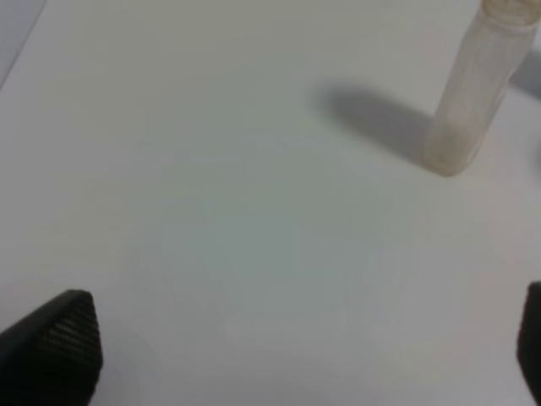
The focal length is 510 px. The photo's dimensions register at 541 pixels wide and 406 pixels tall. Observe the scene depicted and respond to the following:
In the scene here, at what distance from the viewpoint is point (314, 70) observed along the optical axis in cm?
48.0

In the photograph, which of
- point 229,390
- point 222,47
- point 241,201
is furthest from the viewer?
point 222,47

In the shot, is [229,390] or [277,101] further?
[277,101]

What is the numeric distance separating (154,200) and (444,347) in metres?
0.219

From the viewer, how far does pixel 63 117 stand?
1.421 ft

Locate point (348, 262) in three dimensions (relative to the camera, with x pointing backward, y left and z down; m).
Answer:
(-0.345, -0.053, 0.042)

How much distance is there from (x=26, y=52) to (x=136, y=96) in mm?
129

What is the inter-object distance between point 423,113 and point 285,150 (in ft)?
0.419

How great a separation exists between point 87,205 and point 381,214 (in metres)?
0.213

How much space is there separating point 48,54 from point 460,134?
37.4 cm

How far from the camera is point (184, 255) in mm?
347

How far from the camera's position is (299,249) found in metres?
0.351

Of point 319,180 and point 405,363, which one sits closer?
point 405,363

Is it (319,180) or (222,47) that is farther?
(222,47)

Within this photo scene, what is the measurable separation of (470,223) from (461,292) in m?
0.059

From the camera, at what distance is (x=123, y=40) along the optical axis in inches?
19.88

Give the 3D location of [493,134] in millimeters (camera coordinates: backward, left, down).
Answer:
(-429, -185, -54)

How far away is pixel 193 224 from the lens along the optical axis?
36.4 cm

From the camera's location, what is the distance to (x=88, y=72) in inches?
18.60

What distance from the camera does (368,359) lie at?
0.993 ft

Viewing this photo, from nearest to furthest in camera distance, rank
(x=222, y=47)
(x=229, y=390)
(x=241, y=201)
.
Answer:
(x=229, y=390), (x=241, y=201), (x=222, y=47)

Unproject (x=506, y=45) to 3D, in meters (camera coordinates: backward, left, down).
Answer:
(-0.326, -0.149, -0.097)

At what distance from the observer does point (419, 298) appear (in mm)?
329
